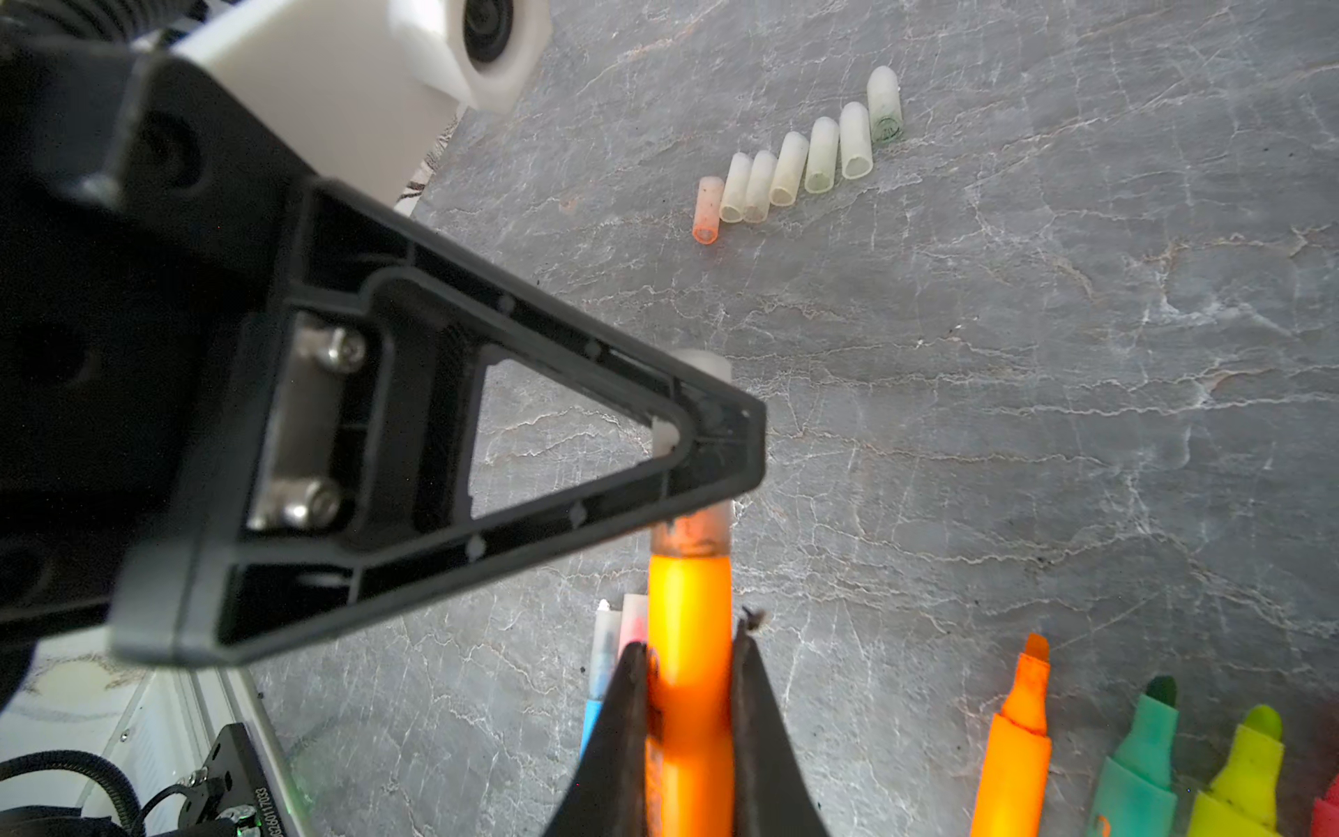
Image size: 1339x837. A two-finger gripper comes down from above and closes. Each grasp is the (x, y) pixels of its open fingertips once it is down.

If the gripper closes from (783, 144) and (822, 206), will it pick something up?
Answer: Yes

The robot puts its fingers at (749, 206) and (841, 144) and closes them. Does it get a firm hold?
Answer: No

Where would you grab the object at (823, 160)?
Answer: [[792, 236], [794, 119]]

